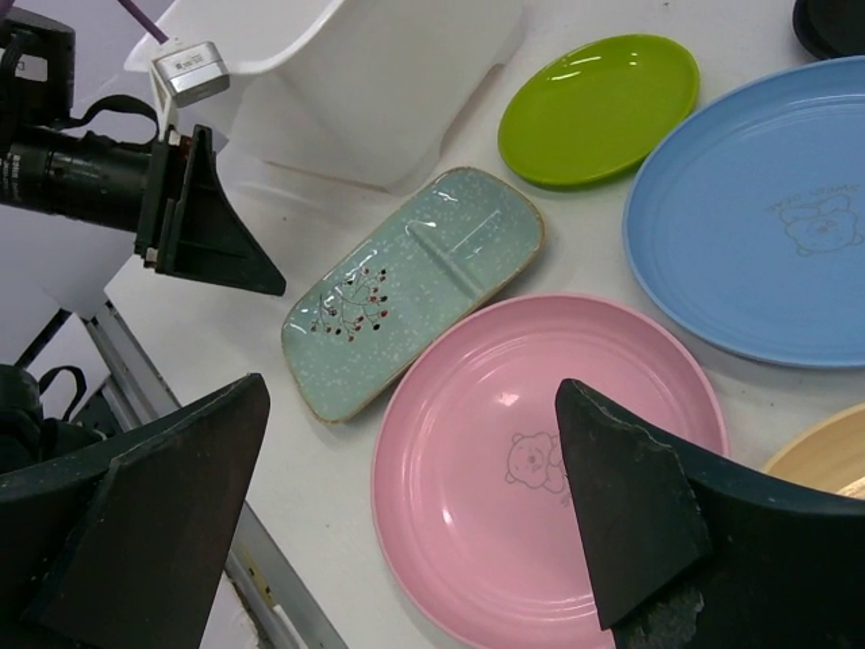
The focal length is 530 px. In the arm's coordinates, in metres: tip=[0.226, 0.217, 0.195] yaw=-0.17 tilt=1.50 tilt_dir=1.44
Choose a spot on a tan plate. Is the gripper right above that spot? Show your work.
Tan plate: pixel (825, 459)
Spot straight below the gripper: (578, 532)
Offset right in the image ≈ 0.115 m
Offset up in the image ≈ 0.013 m
Image right, in the arm's axes = (cos(yaw), sin(yaw)) = (cos(-0.17), sin(-0.17)) = (0.986, -0.169)
Image up, in the arm's axes = (-sin(yaw), cos(yaw)) = (0.169, 0.986)
Move = offset right × image right + offset up × image up = 0.115 × (0.986, -0.169) + 0.013 × (0.169, 0.986) = (0.116, -0.007) m
Goal = tip + move = (0.226, 0.217) + (0.116, -0.007) = (0.342, 0.210) m
Length of the move = √(0.116² + (-0.007)²) = 0.116 m
Lined up (within 0.02 m)? 0.116 ≥ 0.02, so no
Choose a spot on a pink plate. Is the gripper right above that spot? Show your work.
Pink plate: pixel (473, 510)
Spot straight below the gripper: (578, 532)
Offset right in the image ≈ -0.058 m
Offset up in the image ≈ 0.018 m
Image right, in the arm's axes = (cos(yaw), sin(yaw)) = (cos(-0.17), sin(-0.17)) = (0.986, -0.169)
Image up, in the arm's axes = (-sin(yaw), cos(yaw)) = (0.169, 0.986)
Move = offset right × image right + offset up × image up = -0.058 × (0.986, -0.169) + 0.018 × (0.169, 0.986) = (-0.054, 0.028) m
Goal = tip + move = (0.226, 0.217) + (-0.054, 0.028) = (0.172, 0.245) m
Length of the move = √((-0.054)² + 0.028²) = 0.061 m
Lined up (within 0.02 m)? 0.061 ≥ 0.02, so no
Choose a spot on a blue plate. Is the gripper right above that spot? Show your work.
Blue plate: pixel (744, 223)
Spot straight below the gripper: (578, 532)
Offset right in the image ≈ 0.127 m
Offset up in the image ≈ 0.160 m
Image right, in the arm's axes = (cos(yaw), sin(yaw)) = (cos(-0.17), sin(-0.17)) = (0.986, -0.169)
Image up, in the arm's axes = (-sin(yaw), cos(yaw)) = (0.169, 0.986)
Move = offset right × image right + offset up × image up = 0.127 × (0.986, -0.169) + 0.160 × (0.169, 0.986) = (0.152, 0.136) m
Goal = tip + move = (0.226, 0.217) + (0.152, 0.136) = (0.378, 0.353) m
Length of the move = √(0.152² + 0.136²) = 0.204 m
Lined up (within 0.02 m)? 0.204 ≥ 0.02, so no
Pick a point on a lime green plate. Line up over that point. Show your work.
Lime green plate: pixel (592, 114)
Spot straight below the gripper: (578, 532)
Offset right in the image ≈ 0.063 m
Offset up in the image ≈ 0.303 m
Image right, in the arm's axes = (cos(yaw), sin(yaw)) = (cos(-0.17), sin(-0.17)) = (0.986, -0.169)
Image up, in the arm's axes = (-sin(yaw), cos(yaw)) = (0.169, 0.986)
Move = offset right × image right + offset up × image up = 0.063 × (0.986, -0.169) + 0.303 × (0.169, 0.986) = (0.113, 0.288) m
Goal = tip + move = (0.226, 0.217) + (0.113, 0.288) = (0.339, 0.505) m
Length of the move = √(0.113² + 0.288²) = 0.309 m
Already lined up (within 0.02 m)? 0.309 ≥ 0.02, so no
